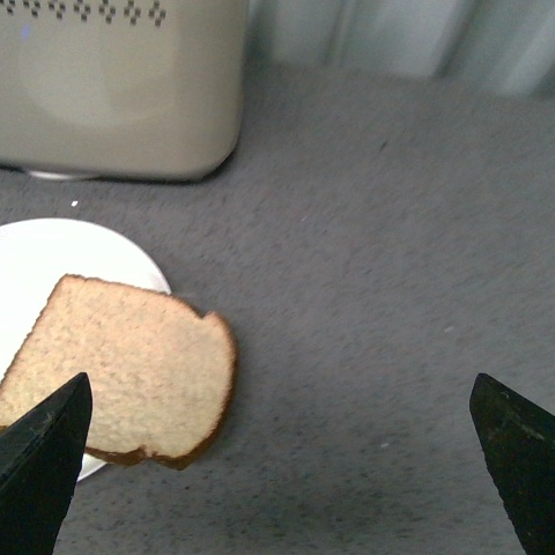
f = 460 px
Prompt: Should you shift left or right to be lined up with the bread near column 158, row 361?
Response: left

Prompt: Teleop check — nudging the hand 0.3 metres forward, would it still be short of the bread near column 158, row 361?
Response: No.

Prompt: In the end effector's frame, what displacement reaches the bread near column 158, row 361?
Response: Left 0.053 metres, down 0.103 metres, forward 0.132 metres.

